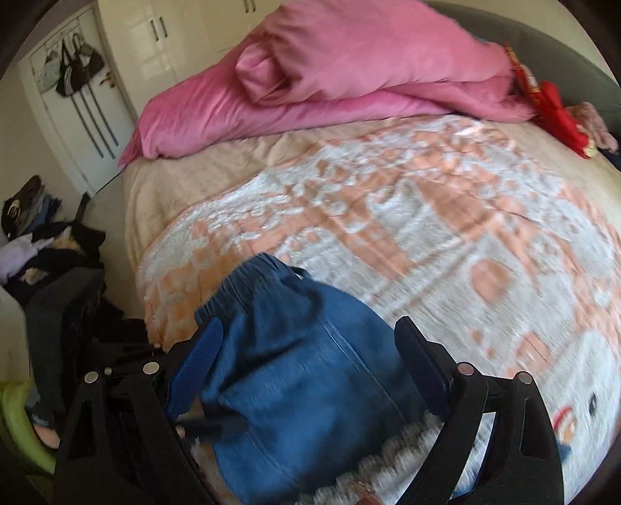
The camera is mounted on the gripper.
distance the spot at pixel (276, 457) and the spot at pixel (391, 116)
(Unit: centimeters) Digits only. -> 59.1
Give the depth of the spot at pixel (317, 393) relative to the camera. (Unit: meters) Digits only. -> 0.143
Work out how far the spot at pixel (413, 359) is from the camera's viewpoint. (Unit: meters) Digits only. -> 0.089
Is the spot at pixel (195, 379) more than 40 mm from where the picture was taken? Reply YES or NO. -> YES
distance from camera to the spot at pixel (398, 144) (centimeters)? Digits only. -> 34.0
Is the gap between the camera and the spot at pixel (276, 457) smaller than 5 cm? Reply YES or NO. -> NO
